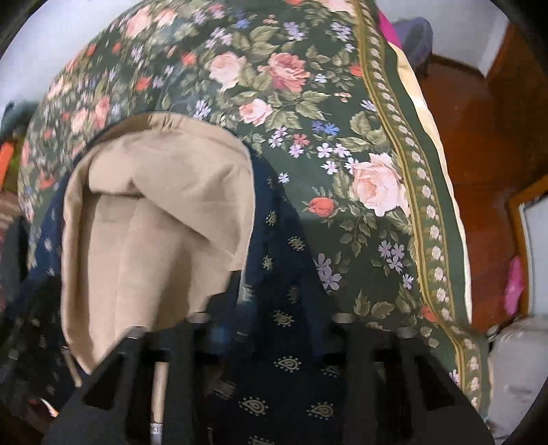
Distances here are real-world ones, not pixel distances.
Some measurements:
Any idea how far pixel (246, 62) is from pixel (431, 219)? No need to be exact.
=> 10 inches.
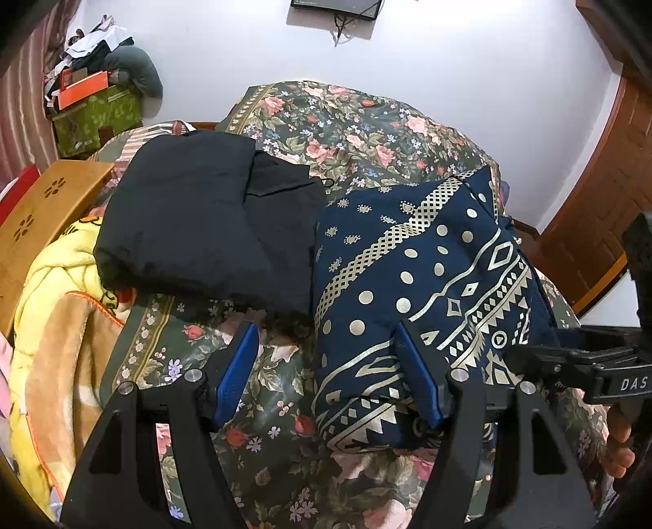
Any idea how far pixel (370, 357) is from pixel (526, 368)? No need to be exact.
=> 4 inches.
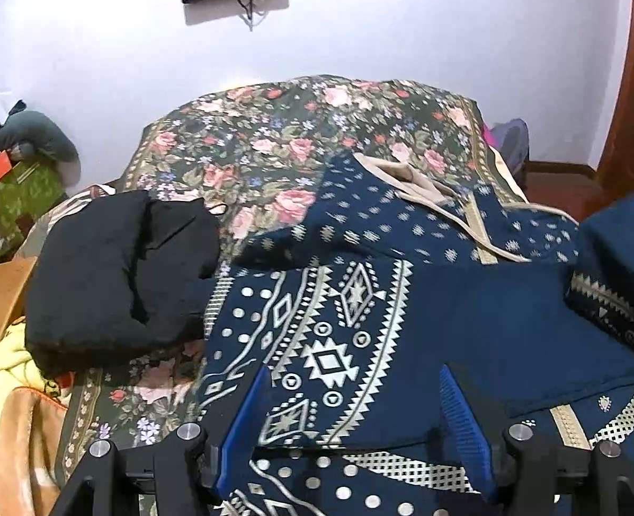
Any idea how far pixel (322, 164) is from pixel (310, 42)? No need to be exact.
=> 36 inches.
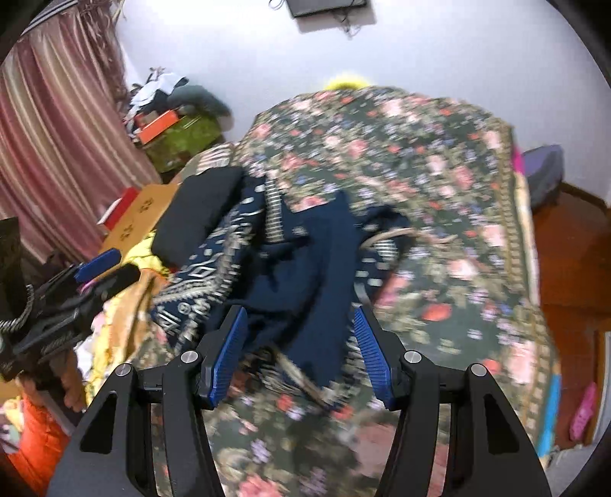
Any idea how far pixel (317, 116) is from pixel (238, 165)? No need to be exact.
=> 10 inches.
